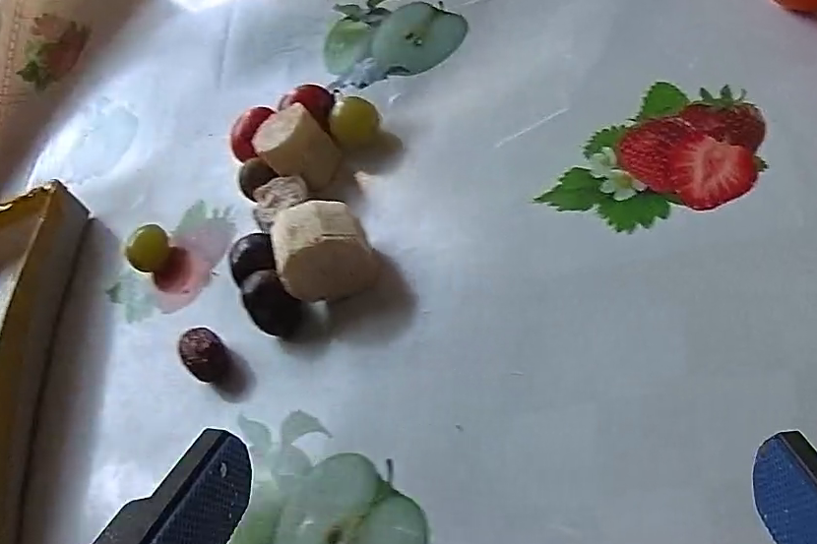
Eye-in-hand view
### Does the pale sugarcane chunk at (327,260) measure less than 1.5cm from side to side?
nope

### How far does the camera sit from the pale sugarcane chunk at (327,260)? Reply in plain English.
Approximately 22.2cm.

